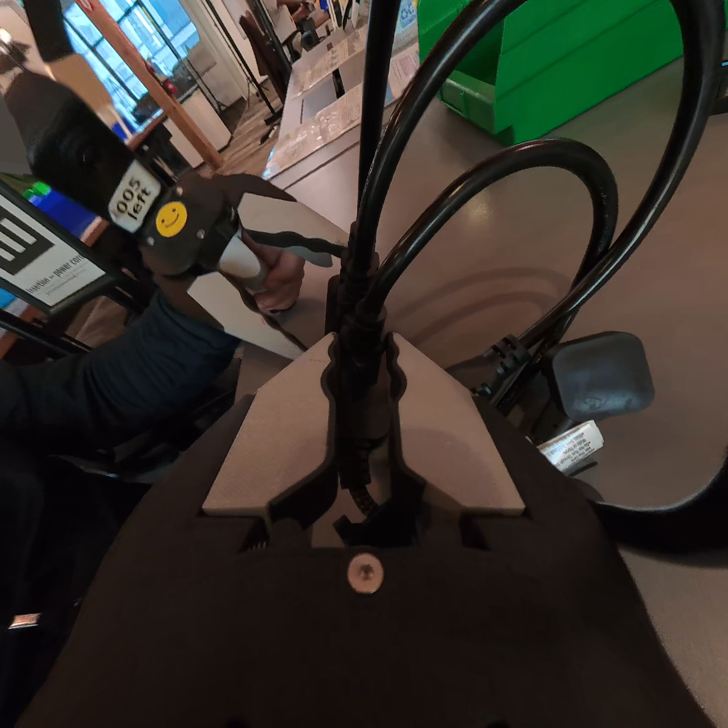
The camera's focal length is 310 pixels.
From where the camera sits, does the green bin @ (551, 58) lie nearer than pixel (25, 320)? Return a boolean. true
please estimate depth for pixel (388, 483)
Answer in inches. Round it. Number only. 7
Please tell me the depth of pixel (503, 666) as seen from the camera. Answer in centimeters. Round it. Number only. 4
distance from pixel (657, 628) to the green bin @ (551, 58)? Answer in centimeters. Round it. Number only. 35
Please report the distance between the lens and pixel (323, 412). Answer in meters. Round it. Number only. 0.09
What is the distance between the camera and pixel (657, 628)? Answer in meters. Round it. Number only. 0.11
